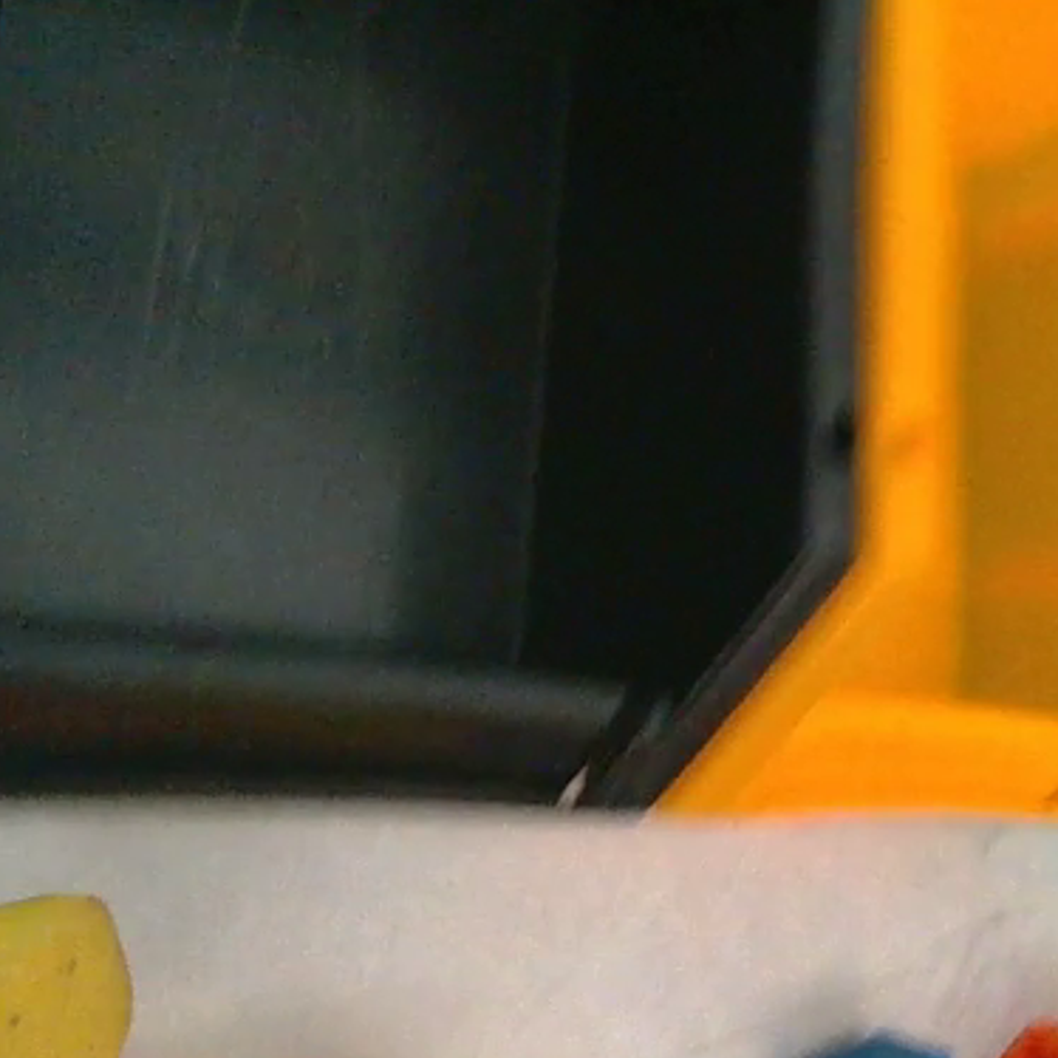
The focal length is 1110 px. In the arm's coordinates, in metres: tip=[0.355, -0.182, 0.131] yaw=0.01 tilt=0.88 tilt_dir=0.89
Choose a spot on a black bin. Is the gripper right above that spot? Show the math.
Black bin: pixel (292, 275)
Where the gripper would land: (254, 850)
Offset right in the image ≈ -0.001 m
Offset up in the image ≈ 0.095 m
Image right, in the arm's axes = (cos(yaw), sin(yaw)) = (cos(0.01), sin(0.01)) = (1.000, 0.010)
Image up, in the arm's axes = (-sin(yaw), cos(yaw)) = (-0.010, 1.000)
Move = offset right × image right + offset up × image up = -0.001 × (1.000, 0.010) + 0.095 × (-0.010, 1.000) = (-0.002, 0.095) m
Target = tip + move = (0.355, -0.182) + (-0.002, 0.095) = (0.353, -0.087) m
Length of the move = √((-0.002)² + 0.095²) = 0.095 m
Lined up (within 0.02 m)? 0.095 ≥ 0.02, so no
